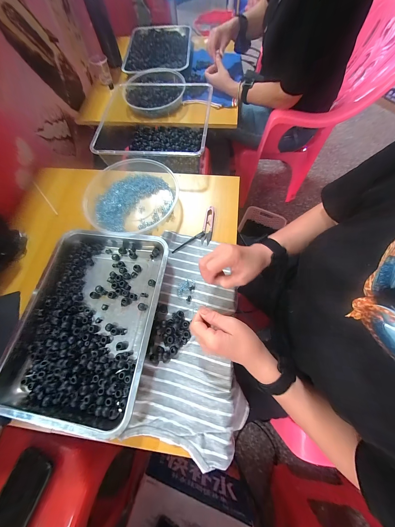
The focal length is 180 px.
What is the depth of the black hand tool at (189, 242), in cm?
42.8
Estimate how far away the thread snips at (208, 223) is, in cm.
44.0
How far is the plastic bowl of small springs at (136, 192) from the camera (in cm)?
46.2
